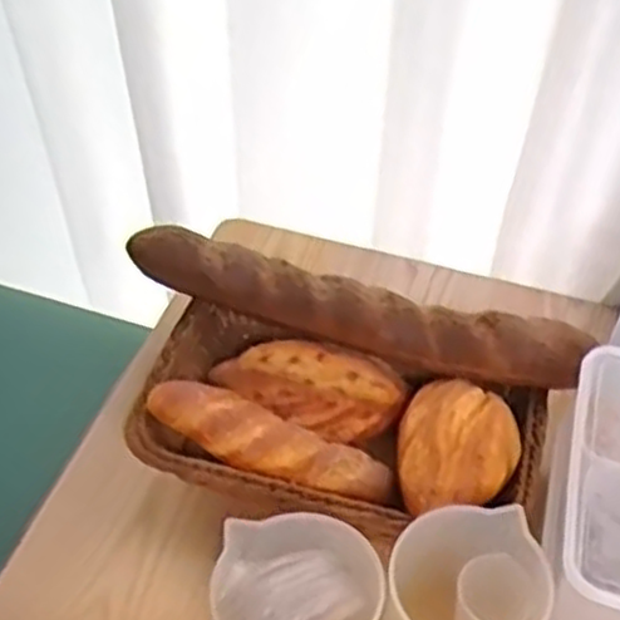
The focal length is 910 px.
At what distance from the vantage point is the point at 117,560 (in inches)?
30.60

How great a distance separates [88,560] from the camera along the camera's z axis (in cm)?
77.4

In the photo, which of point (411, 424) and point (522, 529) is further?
point (411, 424)

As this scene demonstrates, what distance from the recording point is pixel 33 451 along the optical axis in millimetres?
1898

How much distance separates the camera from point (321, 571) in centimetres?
61.7

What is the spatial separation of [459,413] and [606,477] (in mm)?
143

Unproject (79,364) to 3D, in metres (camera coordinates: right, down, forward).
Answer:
(-0.467, 0.111, 1.875)

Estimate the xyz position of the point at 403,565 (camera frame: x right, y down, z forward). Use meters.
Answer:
(0.066, 0.180, 0.637)

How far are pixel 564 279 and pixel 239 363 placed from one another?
42.5 centimetres

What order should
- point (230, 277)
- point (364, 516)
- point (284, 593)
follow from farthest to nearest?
1. point (230, 277)
2. point (364, 516)
3. point (284, 593)

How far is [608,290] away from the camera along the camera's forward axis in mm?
1018

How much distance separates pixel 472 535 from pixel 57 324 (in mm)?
1267

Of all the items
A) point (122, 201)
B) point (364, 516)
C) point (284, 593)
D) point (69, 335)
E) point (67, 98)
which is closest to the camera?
point (284, 593)

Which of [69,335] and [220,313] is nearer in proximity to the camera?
[220,313]

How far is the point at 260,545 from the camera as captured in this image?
0.644 meters

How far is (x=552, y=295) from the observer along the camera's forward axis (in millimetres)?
1032

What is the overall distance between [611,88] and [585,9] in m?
0.098

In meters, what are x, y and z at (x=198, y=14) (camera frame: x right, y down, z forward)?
(-0.141, -0.377, 1.168)

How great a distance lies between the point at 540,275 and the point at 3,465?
1.239 metres

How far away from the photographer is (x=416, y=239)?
1137 mm

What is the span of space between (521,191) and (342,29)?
0.277m

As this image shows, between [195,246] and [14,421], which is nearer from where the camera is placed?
[195,246]

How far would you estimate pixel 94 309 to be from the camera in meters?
1.612
